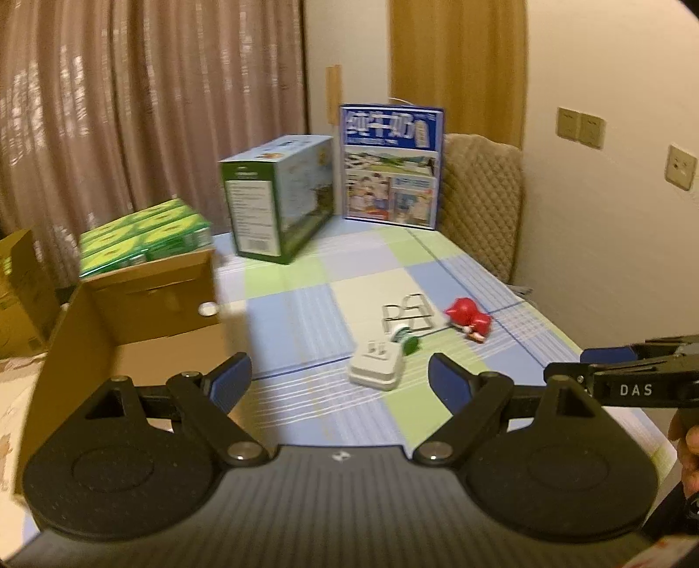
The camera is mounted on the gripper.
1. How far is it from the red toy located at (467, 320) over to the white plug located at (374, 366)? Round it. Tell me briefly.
About 6 inches apart.
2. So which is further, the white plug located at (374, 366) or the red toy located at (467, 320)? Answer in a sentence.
The red toy is more distant.
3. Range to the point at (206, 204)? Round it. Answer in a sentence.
It's 59 inches away.
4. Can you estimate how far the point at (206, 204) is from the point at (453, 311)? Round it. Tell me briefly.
Estimated: 55 inches.
